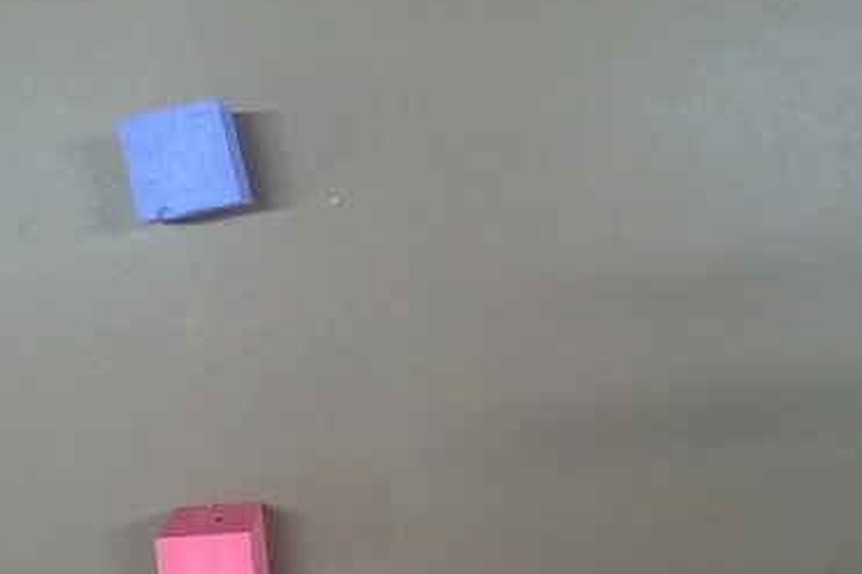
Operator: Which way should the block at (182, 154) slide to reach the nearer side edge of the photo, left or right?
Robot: left
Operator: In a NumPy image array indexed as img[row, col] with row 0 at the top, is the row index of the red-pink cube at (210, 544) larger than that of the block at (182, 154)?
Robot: yes
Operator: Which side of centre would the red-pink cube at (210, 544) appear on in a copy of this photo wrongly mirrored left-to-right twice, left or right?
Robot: left
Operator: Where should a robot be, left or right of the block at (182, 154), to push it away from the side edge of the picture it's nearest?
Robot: left
